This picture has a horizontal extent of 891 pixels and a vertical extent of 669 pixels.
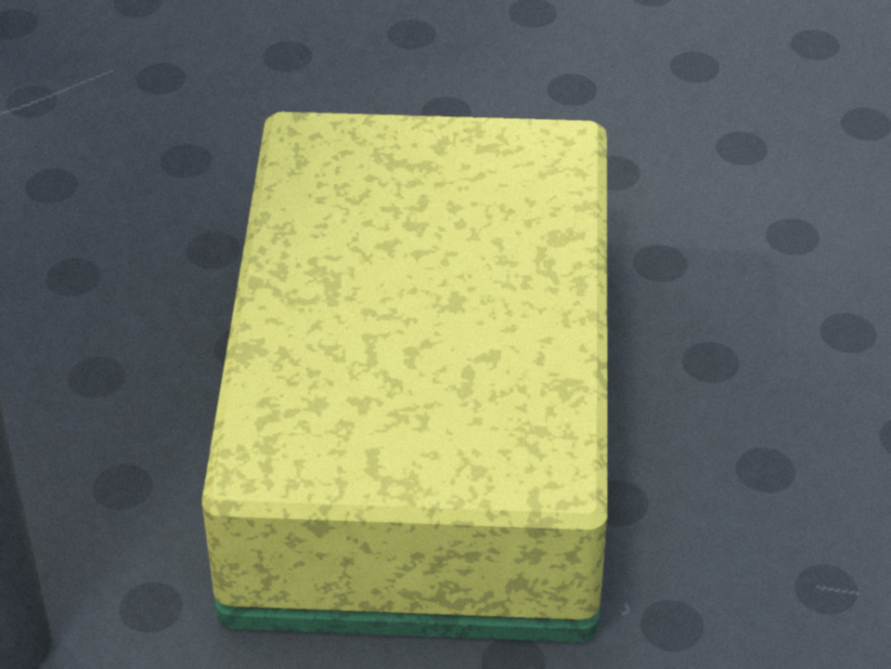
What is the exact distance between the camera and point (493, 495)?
38.8cm

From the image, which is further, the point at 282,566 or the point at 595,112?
the point at 595,112

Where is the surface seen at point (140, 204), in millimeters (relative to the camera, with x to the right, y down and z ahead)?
(-69, -29, 495)

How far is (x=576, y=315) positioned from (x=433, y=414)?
0.122 feet

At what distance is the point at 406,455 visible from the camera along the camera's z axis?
0.40 metres

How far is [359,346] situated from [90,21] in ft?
0.55

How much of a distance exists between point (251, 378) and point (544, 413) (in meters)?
0.06

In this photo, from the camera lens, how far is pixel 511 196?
0.44 m

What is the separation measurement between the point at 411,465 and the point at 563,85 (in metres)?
0.16

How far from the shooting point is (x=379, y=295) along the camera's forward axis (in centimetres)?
42.4

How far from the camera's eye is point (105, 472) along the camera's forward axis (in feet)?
1.44

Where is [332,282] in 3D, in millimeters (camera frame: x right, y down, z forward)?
(-22, -10, 426)

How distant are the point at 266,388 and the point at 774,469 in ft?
0.35

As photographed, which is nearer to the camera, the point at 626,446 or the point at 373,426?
the point at 373,426

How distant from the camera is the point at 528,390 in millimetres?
406

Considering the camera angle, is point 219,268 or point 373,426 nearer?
point 373,426

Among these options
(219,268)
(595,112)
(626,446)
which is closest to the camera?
(626,446)

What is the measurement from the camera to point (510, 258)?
431 millimetres

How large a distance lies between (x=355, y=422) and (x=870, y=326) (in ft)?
0.42

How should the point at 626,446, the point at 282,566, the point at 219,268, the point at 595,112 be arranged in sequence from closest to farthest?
the point at 282,566
the point at 626,446
the point at 219,268
the point at 595,112

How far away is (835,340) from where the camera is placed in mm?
465

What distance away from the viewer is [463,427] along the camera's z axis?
0.40 meters

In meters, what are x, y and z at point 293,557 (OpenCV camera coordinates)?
(-0.027, 0.040, 0.395)
